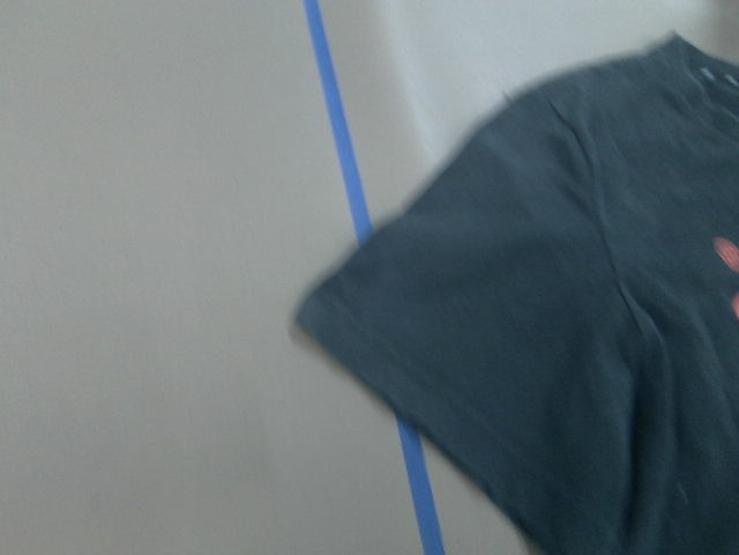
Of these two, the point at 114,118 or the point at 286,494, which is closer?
the point at 286,494

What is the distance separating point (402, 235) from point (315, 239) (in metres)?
0.050

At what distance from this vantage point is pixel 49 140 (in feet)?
0.982

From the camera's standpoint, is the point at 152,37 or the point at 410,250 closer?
the point at 410,250

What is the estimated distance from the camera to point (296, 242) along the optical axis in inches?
11.79

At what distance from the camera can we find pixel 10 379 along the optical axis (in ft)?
0.803

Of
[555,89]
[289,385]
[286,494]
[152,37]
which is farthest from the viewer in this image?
[555,89]

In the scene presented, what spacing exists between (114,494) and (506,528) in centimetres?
17.9

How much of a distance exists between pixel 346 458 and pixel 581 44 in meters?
0.349

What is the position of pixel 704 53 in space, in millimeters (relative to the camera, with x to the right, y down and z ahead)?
(265, -180, 423)

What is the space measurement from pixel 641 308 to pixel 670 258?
0.046 m

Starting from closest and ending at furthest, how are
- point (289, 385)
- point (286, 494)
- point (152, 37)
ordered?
point (286, 494) → point (289, 385) → point (152, 37)

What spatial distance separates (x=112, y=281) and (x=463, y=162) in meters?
0.215

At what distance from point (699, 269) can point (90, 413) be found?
1.144ft

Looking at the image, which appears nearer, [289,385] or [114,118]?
[289,385]

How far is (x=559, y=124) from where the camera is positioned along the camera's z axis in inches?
14.39

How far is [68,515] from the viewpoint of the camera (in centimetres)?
22.7

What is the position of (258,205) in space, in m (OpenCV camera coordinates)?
(-0.063, -0.043, 0.305)

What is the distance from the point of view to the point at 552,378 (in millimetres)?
284

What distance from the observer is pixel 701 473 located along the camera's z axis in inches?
10.91

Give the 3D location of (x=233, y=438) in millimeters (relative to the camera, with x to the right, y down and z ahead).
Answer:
(-63, 74, 250)

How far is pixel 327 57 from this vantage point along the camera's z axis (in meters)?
0.358

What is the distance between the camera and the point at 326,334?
0.276 meters
